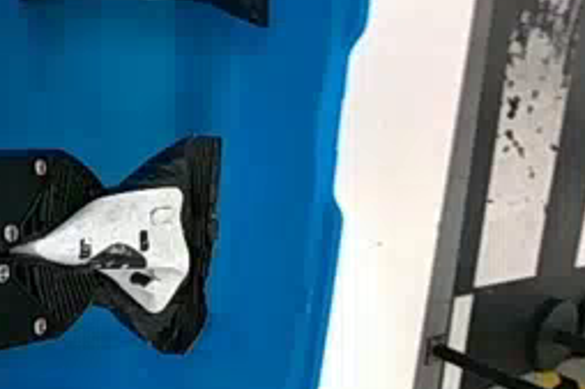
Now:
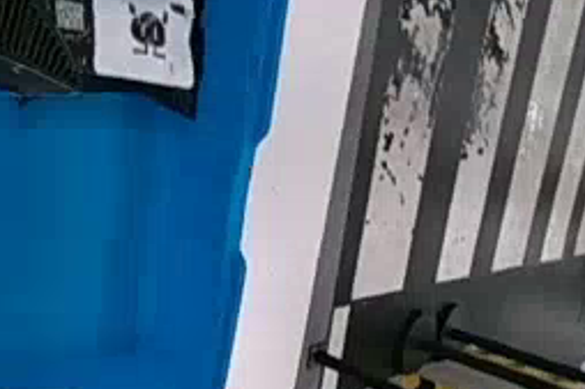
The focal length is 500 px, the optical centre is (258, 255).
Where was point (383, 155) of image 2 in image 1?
[507, 123]
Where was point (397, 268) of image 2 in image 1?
[528, 251]
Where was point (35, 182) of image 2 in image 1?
[69, 120]
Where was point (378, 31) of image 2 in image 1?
out of view
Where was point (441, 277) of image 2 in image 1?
[582, 261]
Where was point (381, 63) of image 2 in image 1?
[501, 18]
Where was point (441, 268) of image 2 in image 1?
[582, 250]
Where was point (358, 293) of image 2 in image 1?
[481, 280]
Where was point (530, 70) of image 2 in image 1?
out of view
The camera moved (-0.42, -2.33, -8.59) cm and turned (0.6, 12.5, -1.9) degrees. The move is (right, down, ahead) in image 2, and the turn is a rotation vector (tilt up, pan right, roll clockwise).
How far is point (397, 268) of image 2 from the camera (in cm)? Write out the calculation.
Match in image 1: (528, 251)
Lens distortion: small
Without the rotation = (528, 251) rotated by (-0.6, -12.5, 1.9) degrees = (400, 263)
Parallax in y = 263 − 268 = -5 px, too small to triangulate
Depth ≈ 219.9 cm
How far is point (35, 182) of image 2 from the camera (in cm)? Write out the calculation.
Match in image 1: (69, 120)
Lens distortion: small
Without the rotation = (69, 120) rotated by (-0.6, -12.5, 1.9) degrees = (-63, 101)
Parallax in x = -63 − 35 = -98 px
Pixels from centre = -63 − 258 = -321 px
Depth = (focal length × move right − pixels from centre × move ahead) / parallax = (500 × (-0.42) − (-321) × (-8.59)) / (-98) = (-210 − 2757.39) / (-98) = -2967.39 / (-98) = 30.3 cm
